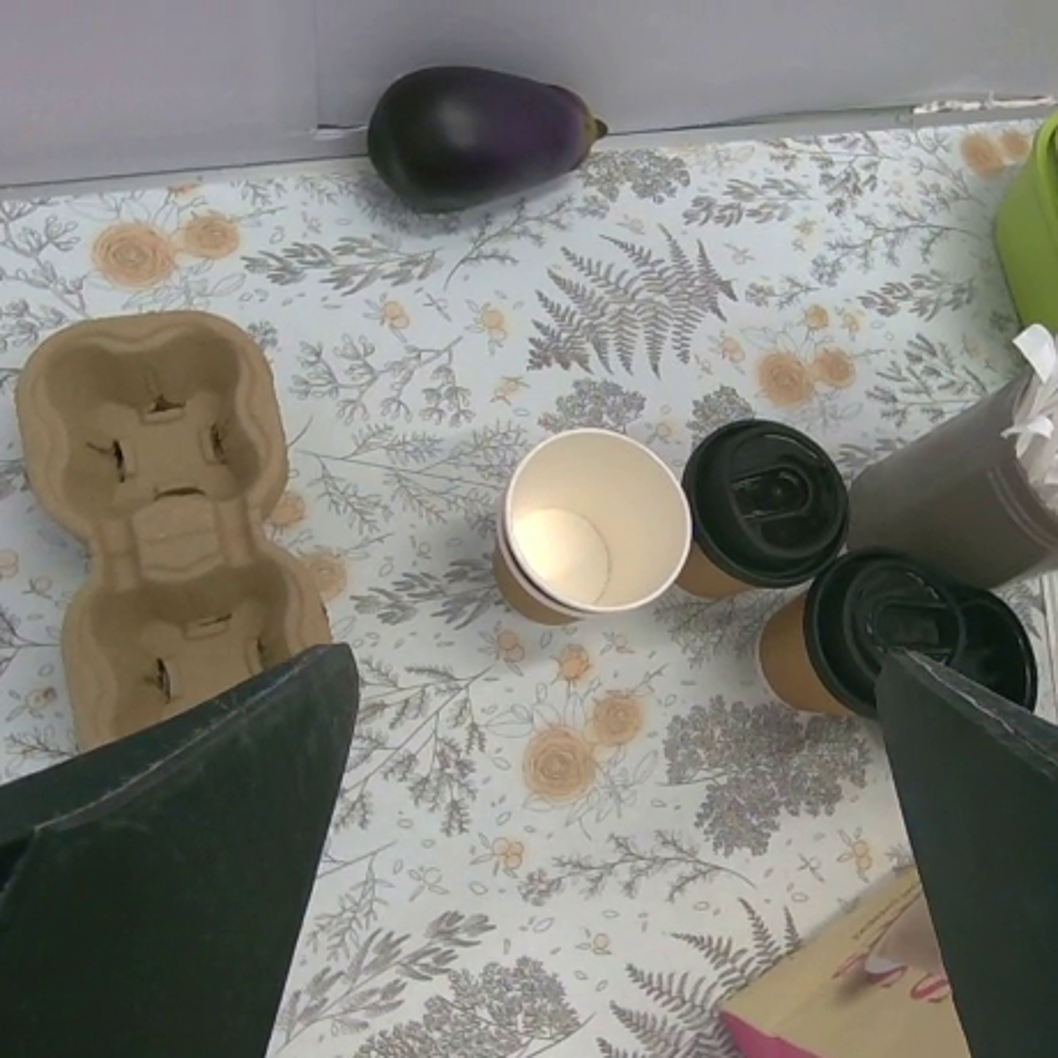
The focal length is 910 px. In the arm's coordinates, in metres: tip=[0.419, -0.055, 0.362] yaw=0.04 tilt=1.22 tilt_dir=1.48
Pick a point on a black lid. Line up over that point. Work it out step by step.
Black lid: pixel (764, 488)
Where the gripper would land: (407, 795)
Gap right in the image ≈ 0.150 m
Gap up in the image ≈ 0.144 m
Image right, in the arm's axes = (cos(yaw), sin(yaw)) = (cos(0.04), sin(0.04)) = (0.999, 0.040)
Image up, in the arm's axes = (-sin(yaw), cos(yaw)) = (-0.040, 0.999)
Move = gap right × image right + gap up × image up = 0.150 × (0.999, 0.040) + 0.144 × (-0.040, 0.999) = (0.144, 0.150) m
New position = tip + move = (0.419, -0.055) + (0.144, 0.150) = (0.563, 0.095) m
Length of the move = √(0.144² + 0.150²) = 0.208 m
Lined up already (within 0.02 m)? 0.208 ≥ 0.02, so no
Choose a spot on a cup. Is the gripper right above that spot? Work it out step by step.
Cup: pixel (594, 511)
Where the gripper would land: (407, 795)
Gap right in the image ≈ 0.083 m
Gap up in the image ≈ 0.149 m
Image right, in the arm's axes = (cos(yaw), sin(yaw)) = (cos(0.04), sin(0.04)) = (0.999, 0.040)
Image up, in the arm's axes = (-sin(yaw), cos(yaw)) = (-0.040, 0.999)
Move = gap right × image right + gap up × image up = 0.083 × (0.999, 0.040) + 0.149 × (-0.040, 0.999) = (0.077, 0.152) m
New position = tip + move = (0.419, -0.055) + (0.077, 0.152) = (0.496, 0.097) m
Length of the move = √(0.077² + 0.152²) = 0.170 m
Lined up (within 0.02 m)? 0.170 ≥ 0.02, so no
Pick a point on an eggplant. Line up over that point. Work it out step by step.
Eggplant: pixel (463, 136)
Where the gripper would land: (407, 795)
Gap right in the image ≈ -0.005 m (as if seen from straight overhead; perspective puts the point's pixel right of the landing spot)
Gap up in the image ≈ 0.343 m
Image right, in the arm's axes = (cos(yaw), sin(yaw)) = (cos(0.04), sin(0.04)) = (0.999, 0.040)
Image up, in the arm's axes = (-sin(yaw), cos(yaw)) = (-0.040, 0.999)
Move = gap right × image right + gap up × image up = -0.005 × (0.999, 0.040) + 0.343 × (-0.040, 0.999) = (-0.019, 0.342) m
New position = tip + move = (0.419, -0.055) + (-0.019, 0.342) = (0.400, 0.287) m
Length of the move = √((-0.019)² + 0.342²) = 0.343 m
Lined up already (within 0.02 m)? 0.343 ≥ 0.02, so no
